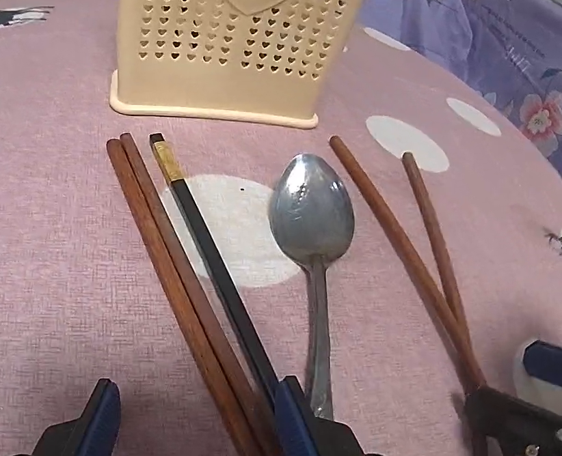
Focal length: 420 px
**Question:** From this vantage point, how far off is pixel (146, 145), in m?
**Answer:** 0.211

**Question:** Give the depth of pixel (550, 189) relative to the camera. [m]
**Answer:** 0.374

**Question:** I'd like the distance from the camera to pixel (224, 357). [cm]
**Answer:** 13.4

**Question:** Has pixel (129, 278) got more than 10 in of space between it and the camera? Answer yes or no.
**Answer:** no

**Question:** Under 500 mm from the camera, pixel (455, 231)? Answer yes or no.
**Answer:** yes

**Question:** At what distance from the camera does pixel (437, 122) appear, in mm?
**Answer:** 368

